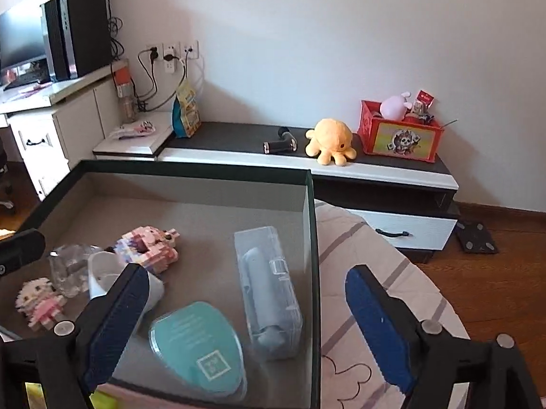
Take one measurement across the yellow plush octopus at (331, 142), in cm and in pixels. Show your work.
Physical size ~ 16.3 cm
Edges: (308, 142), (352, 142)
Size in pixels = 352 - 308 = 44 px
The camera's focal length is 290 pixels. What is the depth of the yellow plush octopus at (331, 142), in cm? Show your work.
Distance = focal length * physical size / size in pixels = 290 * 16.3 / 44 = 107.4 cm
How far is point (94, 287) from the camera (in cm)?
18.7
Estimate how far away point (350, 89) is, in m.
1.169
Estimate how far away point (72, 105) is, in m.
0.937
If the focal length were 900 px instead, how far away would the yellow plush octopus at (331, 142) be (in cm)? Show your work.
Distance = focal length * physical size / size in pixels = 900 * 16.3 / 44 = 333.4 cm
